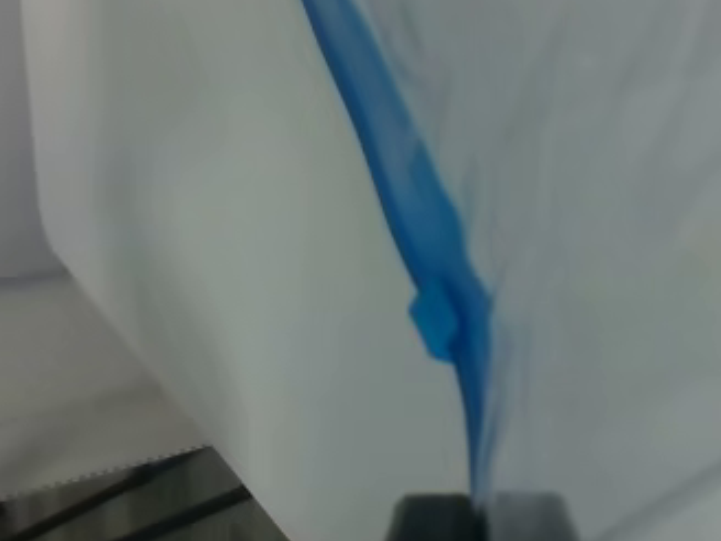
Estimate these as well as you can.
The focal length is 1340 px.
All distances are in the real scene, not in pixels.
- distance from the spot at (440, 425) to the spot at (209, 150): 7.7 inches
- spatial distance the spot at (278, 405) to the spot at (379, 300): 4.7 inches
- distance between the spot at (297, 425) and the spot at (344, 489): 1.6 inches
